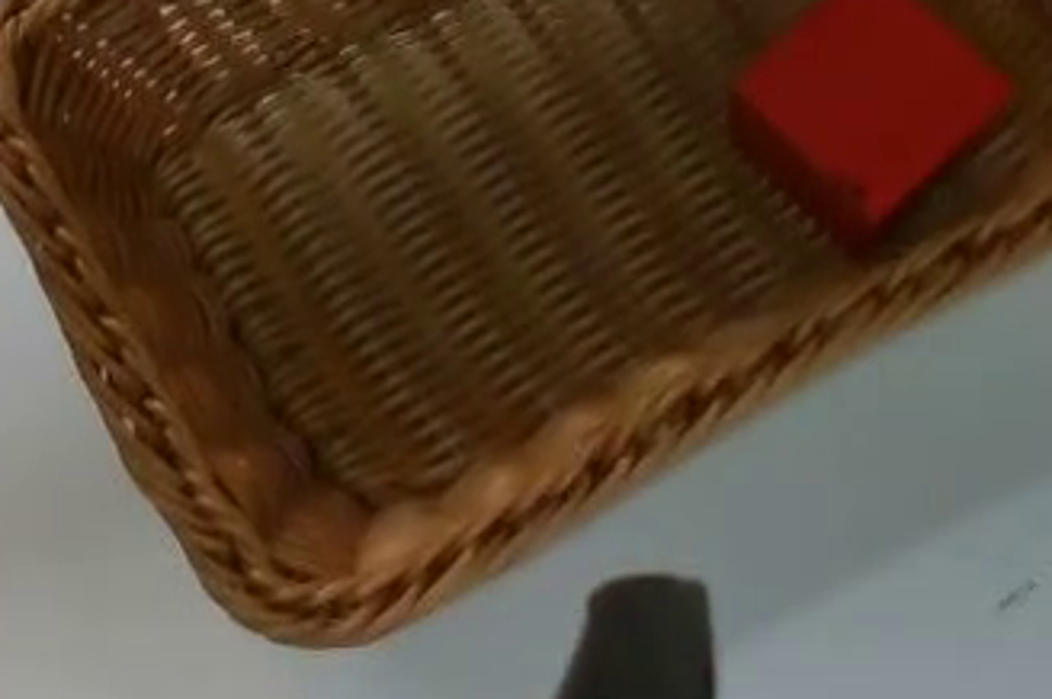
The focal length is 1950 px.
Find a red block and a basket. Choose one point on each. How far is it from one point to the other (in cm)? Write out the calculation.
Red block: at (867, 94), depth ≈ 47.8 cm
Basket: at (412, 254), depth ≈ 51.8 cm
Gap across the image ≈ 12.3 cm
Depth gap = 51.8 - 47.8 = 4.0 cm
Straight-line distance = sqrt(gap across the image^2 + depth gap^2) = sqrt(12.3^2 + 4.0^2) = 12.9 cm
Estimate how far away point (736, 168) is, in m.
0.53
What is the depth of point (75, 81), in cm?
50.2
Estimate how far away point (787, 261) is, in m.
0.52
